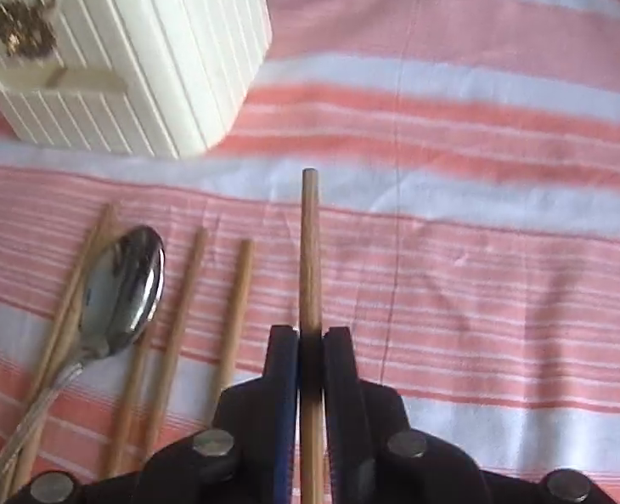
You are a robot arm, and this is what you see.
- the spoon located at (125, 294) vs the spot at (268, 69) nearer: the spoon located at (125, 294)
- the spot at (107, 489) observed depth: 7.1 centimeters
- lens-to-cream holder located at (146, 22) distance: 19.7 centimeters
- the spot at (435, 473)/the spot at (54, 201) closer to camera: the spot at (435, 473)
- camera-to-spot at (158, 50) distance: 21.1 centimeters
- depth reading for the spot at (132, 55): 21.0 centimeters
- the spot at (530, 314) depth: 20.8 centimeters
- straight-line distance the spot at (107, 489) to the cream holder located at (146, 22): 18.7 centimeters
